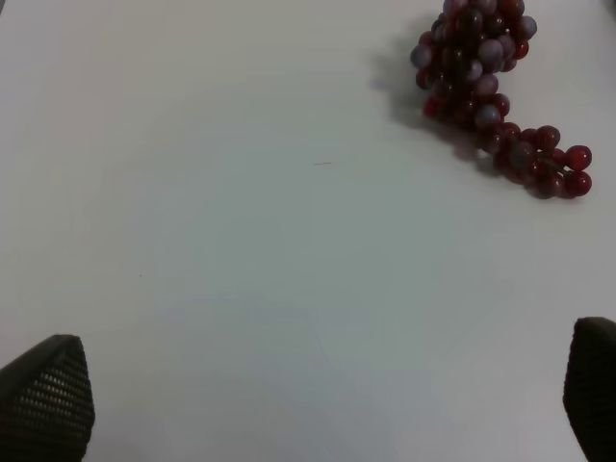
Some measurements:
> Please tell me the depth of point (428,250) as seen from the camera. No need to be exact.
approx. 42 cm
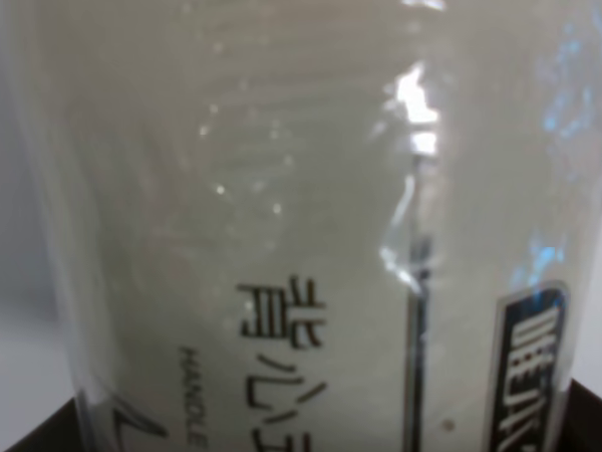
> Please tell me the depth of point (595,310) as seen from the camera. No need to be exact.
approx. 18 cm
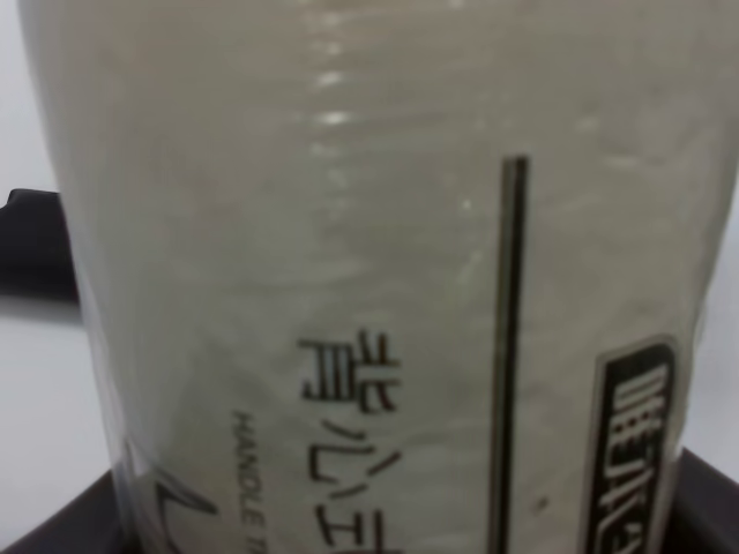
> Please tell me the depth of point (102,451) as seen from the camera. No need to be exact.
approx. 39 cm
